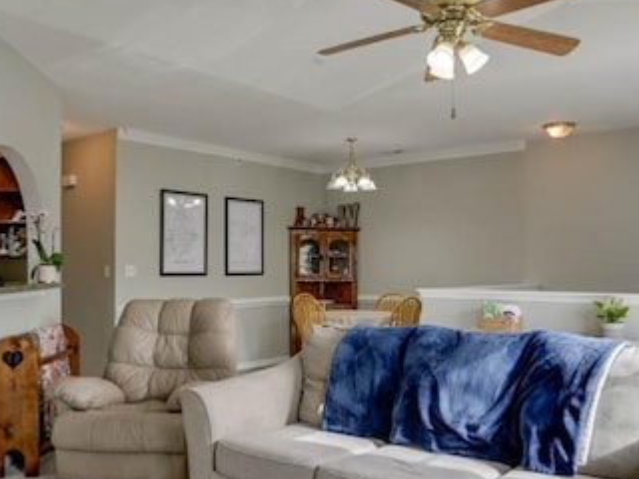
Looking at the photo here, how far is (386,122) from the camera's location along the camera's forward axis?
599cm

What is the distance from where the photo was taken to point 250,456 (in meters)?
2.66

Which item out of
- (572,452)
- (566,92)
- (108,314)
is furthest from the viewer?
(108,314)

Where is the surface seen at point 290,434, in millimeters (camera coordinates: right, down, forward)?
(-130, 895, 2868)

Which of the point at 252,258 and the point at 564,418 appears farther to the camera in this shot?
the point at 252,258

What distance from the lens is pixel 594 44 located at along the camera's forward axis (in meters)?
4.08

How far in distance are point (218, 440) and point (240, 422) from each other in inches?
5.6

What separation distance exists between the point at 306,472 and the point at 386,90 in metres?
3.40

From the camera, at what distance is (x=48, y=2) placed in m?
3.45

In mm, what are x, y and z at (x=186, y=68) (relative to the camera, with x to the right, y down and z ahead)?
(-884, -1135, 4371)

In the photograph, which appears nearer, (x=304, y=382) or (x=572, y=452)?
(x=572, y=452)

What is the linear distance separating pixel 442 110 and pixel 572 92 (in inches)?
43.2

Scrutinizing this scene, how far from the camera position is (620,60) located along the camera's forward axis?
4.25 metres

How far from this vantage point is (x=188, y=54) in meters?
4.20

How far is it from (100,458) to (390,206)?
5.14 meters

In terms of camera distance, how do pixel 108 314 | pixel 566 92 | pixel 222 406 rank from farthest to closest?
pixel 108 314
pixel 566 92
pixel 222 406

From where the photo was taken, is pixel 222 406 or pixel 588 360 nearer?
pixel 588 360

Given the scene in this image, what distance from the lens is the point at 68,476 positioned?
11.0 ft

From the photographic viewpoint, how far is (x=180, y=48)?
4108mm

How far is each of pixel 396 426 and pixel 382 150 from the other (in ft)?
16.3

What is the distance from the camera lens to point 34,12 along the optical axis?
352cm

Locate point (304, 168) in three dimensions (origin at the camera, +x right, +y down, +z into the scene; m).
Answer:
(-0.18, -0.87, 8.00)

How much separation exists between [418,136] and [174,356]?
12.6 feet
